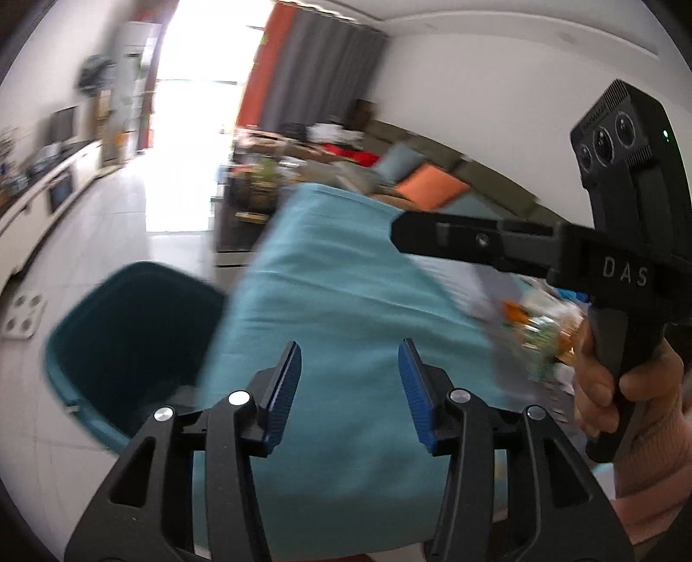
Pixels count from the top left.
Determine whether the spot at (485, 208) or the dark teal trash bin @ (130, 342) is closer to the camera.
The dark teal trash bin @ (130, 342).

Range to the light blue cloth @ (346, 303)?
Roughly 22 centimeters.

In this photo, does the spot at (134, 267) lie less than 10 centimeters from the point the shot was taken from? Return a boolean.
False

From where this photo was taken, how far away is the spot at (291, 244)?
Roughly 28 centimeters.

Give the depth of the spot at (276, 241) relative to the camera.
Roughly 29 centimeters.

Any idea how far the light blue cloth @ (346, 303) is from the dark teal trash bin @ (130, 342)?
Roughly 23 centimeters.

